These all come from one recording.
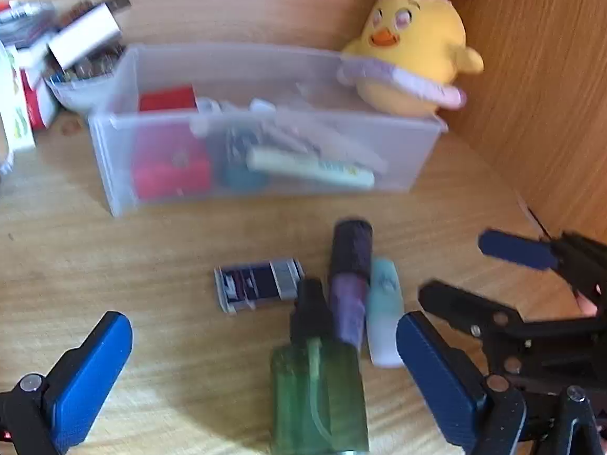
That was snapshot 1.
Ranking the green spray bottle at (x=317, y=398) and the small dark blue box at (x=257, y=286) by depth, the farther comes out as the small dark blue box.
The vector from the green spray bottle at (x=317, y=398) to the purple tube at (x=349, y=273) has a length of 81 millimeters.
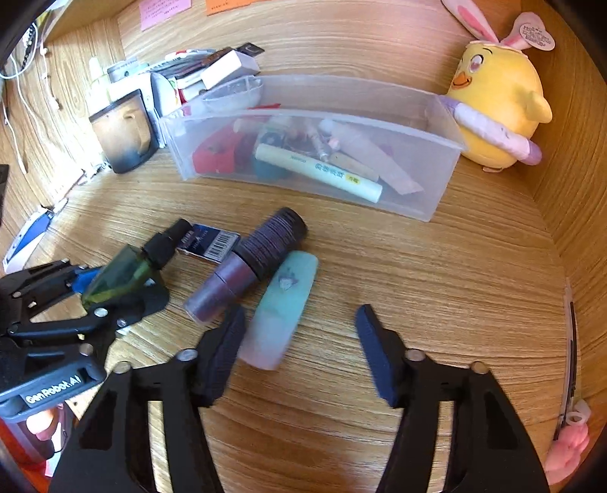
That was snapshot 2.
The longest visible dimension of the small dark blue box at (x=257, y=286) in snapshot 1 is 51 millimeters.
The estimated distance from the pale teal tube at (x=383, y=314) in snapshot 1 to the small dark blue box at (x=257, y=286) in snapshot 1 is 73 millimeters.
